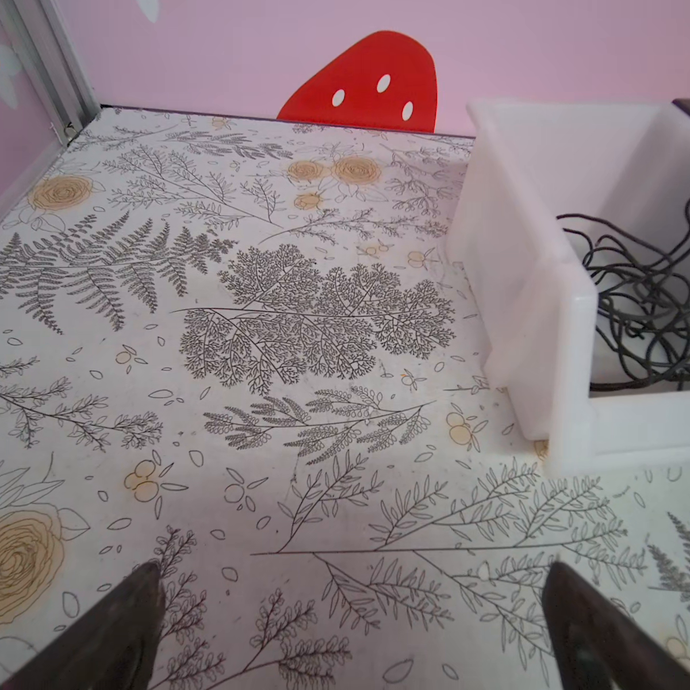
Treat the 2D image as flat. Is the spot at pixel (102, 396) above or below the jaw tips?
In the 2D image, the spot at pixel (102, 396) is above the jaw tips.
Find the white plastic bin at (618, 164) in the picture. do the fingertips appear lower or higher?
The fingertips are lower in the picture.
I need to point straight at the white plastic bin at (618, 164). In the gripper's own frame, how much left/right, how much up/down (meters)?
To line the gripper up with the white plastic bin at (618, 164) in its own frame, it should move 0.163 m right and 0.083 m up.
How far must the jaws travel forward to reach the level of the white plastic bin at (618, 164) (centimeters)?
19.6 cm.
